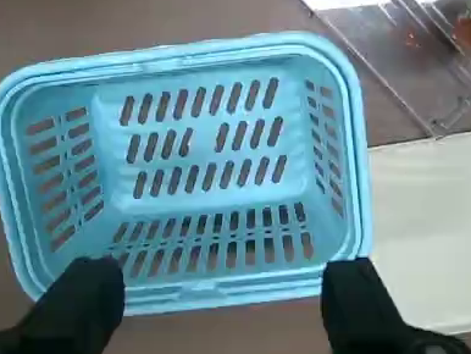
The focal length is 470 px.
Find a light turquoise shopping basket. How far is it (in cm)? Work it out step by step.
Pixel: (176, 54)
Edge pixels: (164, 47), (195, 310)
Size in pixels = sqrt((195 - 164)^2 + (310 - 47)^2) = 265 px
Actual size ≈ 23.3 cm
Distance from the camera = focal length * actual size / size in pixels = 470 * 23.3 / 265 = 41.3 cm
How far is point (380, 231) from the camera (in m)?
0.595
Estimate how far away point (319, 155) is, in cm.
53.5
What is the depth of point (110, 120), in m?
0.572
